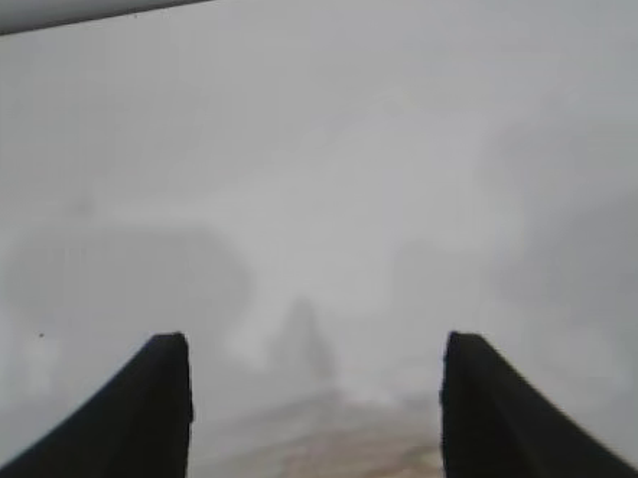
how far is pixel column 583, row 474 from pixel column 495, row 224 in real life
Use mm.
210 mm.
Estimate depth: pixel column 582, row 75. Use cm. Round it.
31 cm.
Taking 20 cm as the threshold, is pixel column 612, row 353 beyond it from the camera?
Yes.
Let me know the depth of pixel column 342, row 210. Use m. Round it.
0.29 m.
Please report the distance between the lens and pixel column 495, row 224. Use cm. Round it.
28 cm.
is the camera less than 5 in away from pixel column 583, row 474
Yes.
